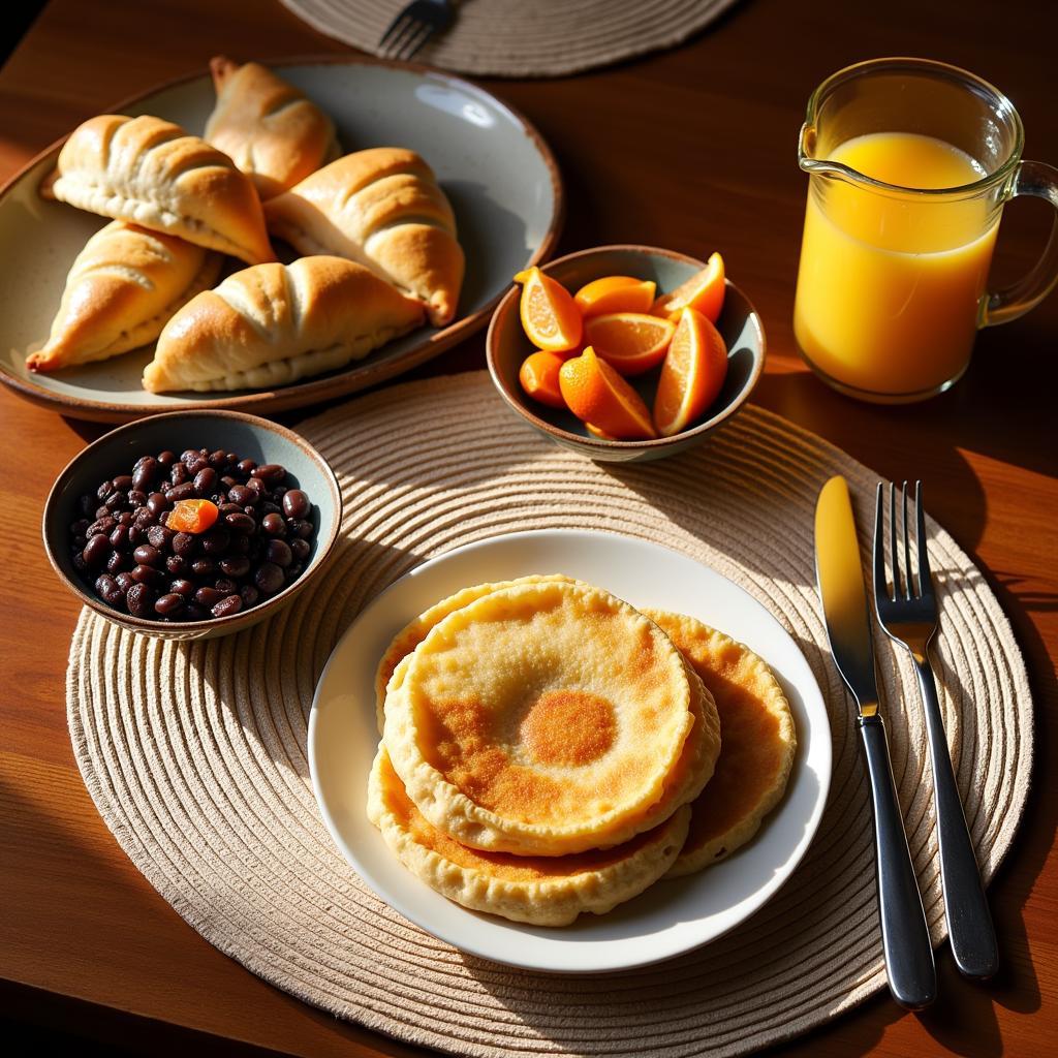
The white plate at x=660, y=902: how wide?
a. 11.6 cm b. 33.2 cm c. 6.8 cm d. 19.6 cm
d
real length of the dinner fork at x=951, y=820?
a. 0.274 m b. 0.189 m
b
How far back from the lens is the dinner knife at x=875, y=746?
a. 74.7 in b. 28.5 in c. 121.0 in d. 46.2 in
b
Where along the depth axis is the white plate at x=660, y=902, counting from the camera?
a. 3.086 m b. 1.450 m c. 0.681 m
c
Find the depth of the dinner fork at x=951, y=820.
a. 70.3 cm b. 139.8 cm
a
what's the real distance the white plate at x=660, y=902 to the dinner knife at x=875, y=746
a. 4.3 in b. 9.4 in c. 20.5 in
a
